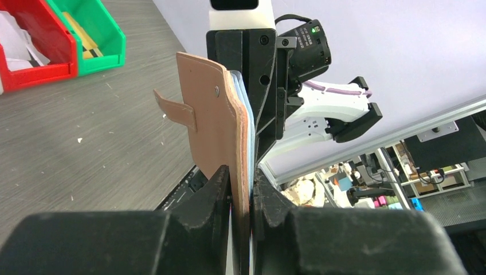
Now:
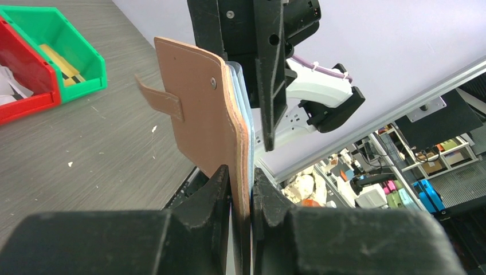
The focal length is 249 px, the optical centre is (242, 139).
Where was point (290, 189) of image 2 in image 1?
[290, 192]
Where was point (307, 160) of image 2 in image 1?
[310, 166]
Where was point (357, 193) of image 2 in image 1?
[352, 204]
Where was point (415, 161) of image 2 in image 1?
[408, 179]
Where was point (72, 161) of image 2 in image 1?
[82, 137]
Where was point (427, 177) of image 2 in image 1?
[418, 196]
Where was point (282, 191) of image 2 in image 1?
[282, 193]
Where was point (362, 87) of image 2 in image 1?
[380, 103]
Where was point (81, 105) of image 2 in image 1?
[96, 80]
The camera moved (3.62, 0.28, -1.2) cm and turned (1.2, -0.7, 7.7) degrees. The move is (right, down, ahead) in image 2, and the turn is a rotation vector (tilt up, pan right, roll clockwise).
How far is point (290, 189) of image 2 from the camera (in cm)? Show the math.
In image 1: (290, 192)
Lens distortion: small
With the camera's turn undone = (290, 192) rotated by (-1.2, 0.7, -7.7) degrees = (300, 190)
Parallax in x = 300 − 290 = 10 px
Pixels from centre = 300 − 242 = 58 px
Depth = (focal length × move right − pixels from centre × move ahead) ÷ parallax = (249 × 3.62 − 58 × (-1.2)) ÷ 10 = (901.38 − (-69.6)) ÷ 10 = 970.98 ÷ 10 = 97.1 cm
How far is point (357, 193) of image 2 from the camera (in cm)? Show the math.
In image 1: (352, 204)
Lens distortion: small
With the camera's turn undone = (352, 204) rotated by (-1.2, 0.7, -7.7) degrees = (364, 194)
Parallax in x = 364 − 357 = 7 px, too small to triangulate
Depth ≈ 149.7 cm
